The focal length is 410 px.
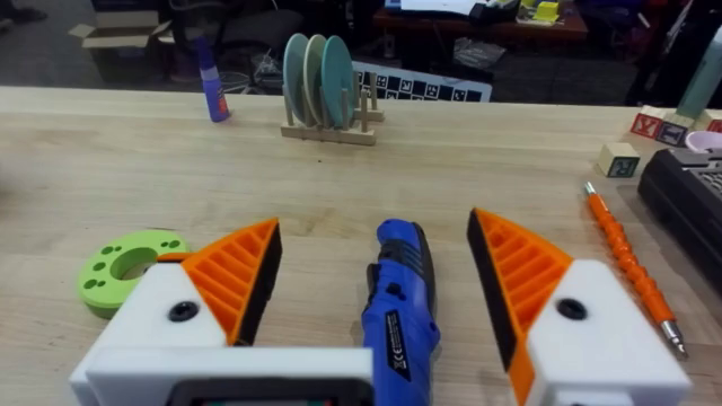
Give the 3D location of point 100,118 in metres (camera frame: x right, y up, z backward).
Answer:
(-0.389, 0.115, -0.606)

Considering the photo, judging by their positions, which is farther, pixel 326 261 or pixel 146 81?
pixel 146 81

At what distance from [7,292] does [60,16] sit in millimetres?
5316

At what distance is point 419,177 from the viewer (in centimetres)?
48.9

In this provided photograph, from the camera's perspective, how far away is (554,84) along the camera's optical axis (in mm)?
2899

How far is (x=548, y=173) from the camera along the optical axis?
1.634ft

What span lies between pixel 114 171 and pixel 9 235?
0.403 ft

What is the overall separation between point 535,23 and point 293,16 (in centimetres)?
139.4

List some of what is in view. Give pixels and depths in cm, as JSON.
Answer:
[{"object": "screwdriver", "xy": [397, 305], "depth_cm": 29.6}]

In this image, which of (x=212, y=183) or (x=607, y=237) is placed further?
(x=212, y=183)

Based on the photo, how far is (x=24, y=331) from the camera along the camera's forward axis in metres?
0.328

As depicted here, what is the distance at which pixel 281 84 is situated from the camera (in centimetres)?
288.7

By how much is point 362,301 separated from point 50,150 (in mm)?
476

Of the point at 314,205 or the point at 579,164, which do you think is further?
the point at 579,164

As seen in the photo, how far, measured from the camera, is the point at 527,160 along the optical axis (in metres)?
0.518

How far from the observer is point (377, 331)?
0.281m

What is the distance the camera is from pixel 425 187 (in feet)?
1.557

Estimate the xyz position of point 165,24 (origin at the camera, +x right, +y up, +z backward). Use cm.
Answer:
(-150.4, 130.0, -309.4)
